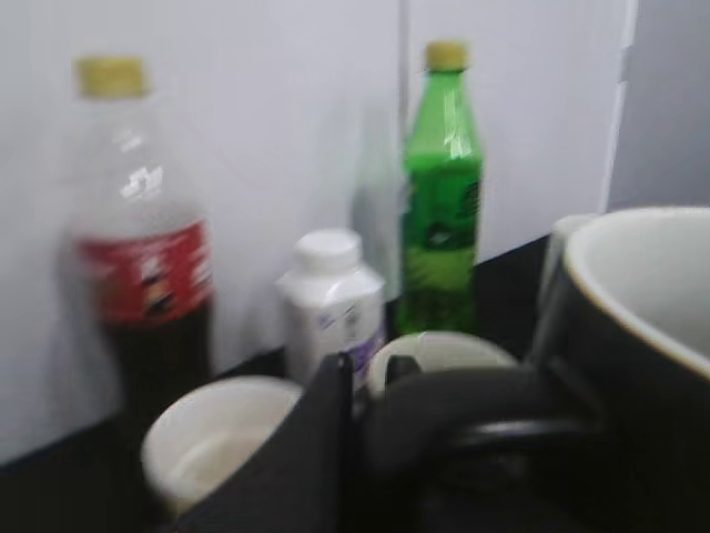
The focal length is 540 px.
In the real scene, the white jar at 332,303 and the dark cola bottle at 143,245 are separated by 11.7 cm, point to point.
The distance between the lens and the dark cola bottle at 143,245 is 25.9 cm.
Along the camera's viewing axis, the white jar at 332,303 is 33.1 cm out.
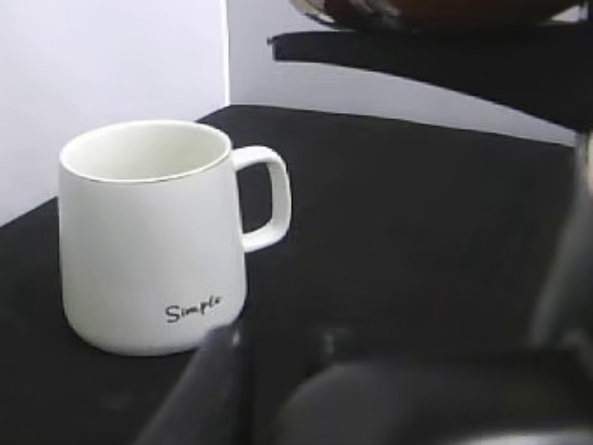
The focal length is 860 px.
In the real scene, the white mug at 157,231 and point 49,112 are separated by 22.4 cm, point to point.
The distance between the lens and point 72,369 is 39.7 cm.
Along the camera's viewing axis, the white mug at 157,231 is 38.6 cm out.
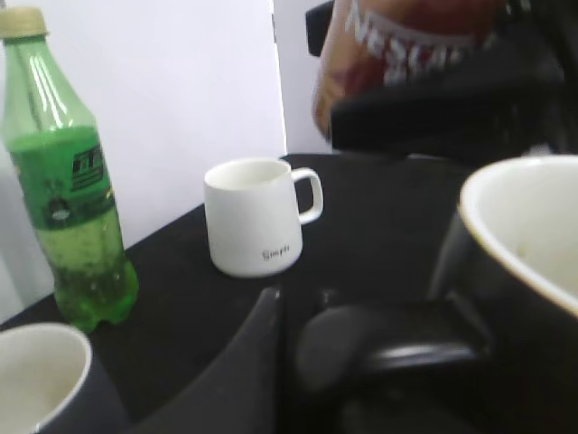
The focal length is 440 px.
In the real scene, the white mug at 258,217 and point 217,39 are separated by 31.4 cm, point to point.
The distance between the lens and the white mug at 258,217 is 39.4 cm.
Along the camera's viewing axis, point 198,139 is 58.3 cm out.
